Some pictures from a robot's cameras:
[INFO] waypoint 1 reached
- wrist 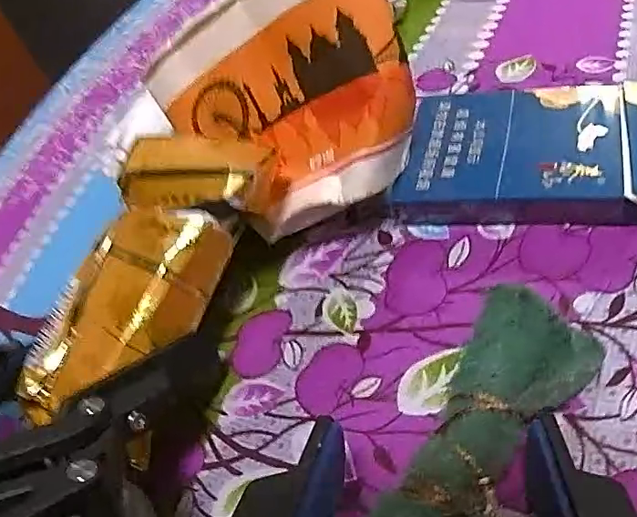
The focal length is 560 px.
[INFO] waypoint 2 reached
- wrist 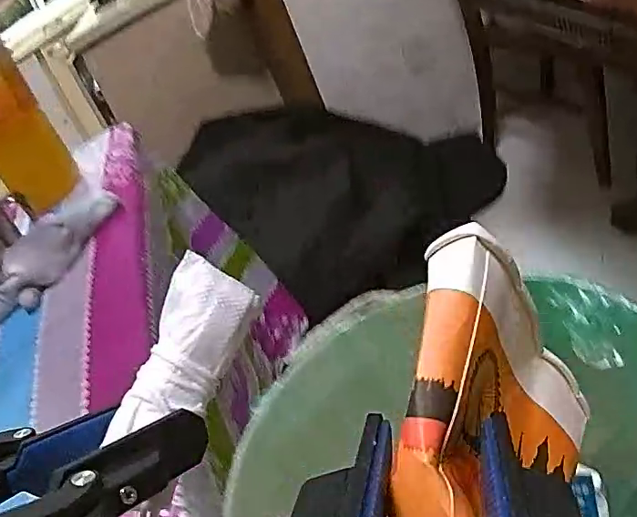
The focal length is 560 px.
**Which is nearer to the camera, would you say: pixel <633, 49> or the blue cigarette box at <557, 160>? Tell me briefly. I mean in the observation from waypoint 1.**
the blue cigarette box at <557, 160>

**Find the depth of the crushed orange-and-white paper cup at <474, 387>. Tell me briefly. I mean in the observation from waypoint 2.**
Close to 4.4 inches.

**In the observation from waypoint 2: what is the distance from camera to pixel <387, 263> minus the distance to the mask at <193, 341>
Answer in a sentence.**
Pixel <387, 263> sits 43.9 inches further back.

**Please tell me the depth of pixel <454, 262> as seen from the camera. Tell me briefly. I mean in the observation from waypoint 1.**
Close to 6.5 inches.

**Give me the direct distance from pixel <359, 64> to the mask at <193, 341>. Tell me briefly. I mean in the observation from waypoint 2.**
approx 57.7 inches

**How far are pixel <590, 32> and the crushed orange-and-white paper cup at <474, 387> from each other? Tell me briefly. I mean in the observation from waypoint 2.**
About 22.1 inches.

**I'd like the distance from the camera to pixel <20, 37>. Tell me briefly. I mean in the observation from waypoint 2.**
Roughly 111.8 inches.

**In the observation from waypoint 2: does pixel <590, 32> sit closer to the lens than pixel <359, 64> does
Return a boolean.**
True

